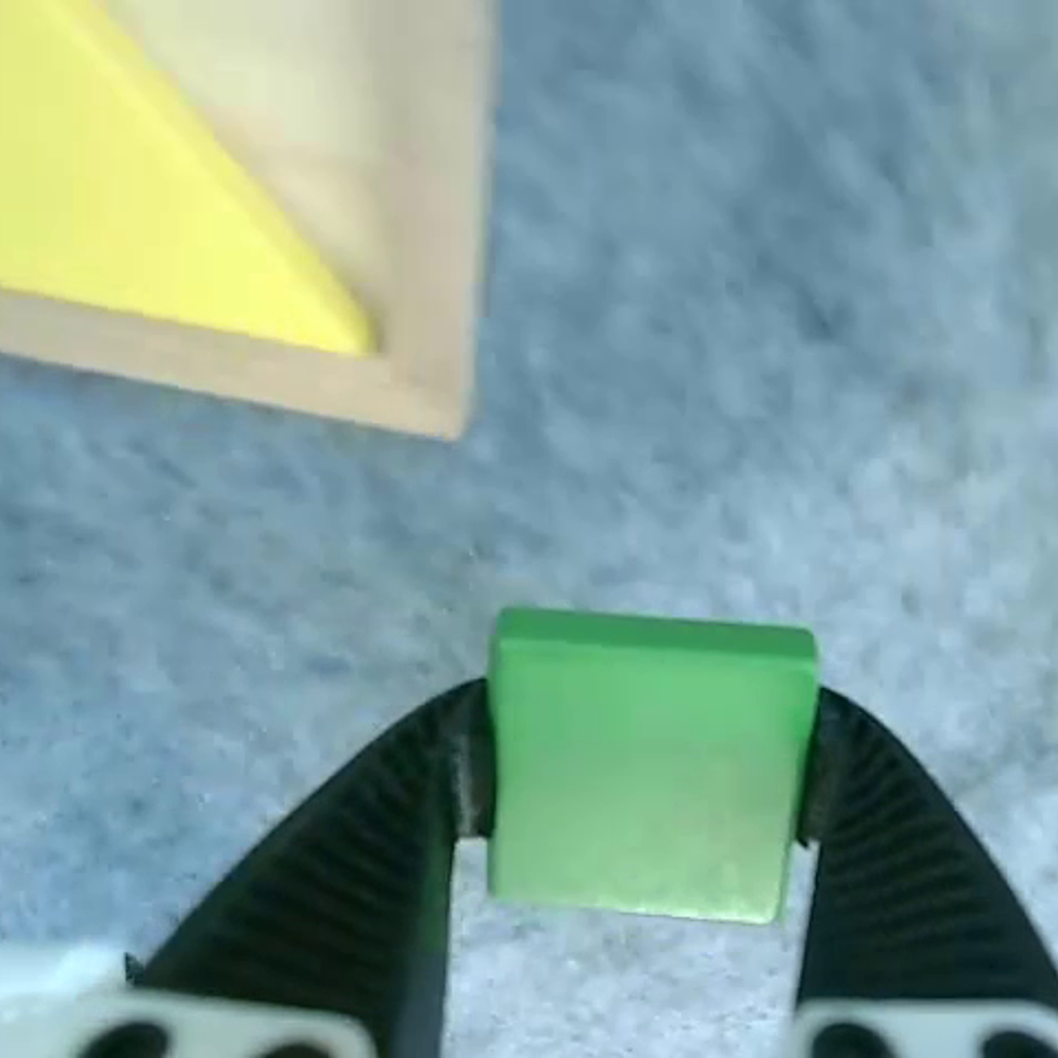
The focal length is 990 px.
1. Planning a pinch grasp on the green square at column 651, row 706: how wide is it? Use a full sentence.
The breadth of the green square at column 651, row 706 is about 39 millimeters.
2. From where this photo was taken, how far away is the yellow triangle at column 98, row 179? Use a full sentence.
The z-distance from the camera to the yellow triangle at column 98, row 179 is 122 millimeters.
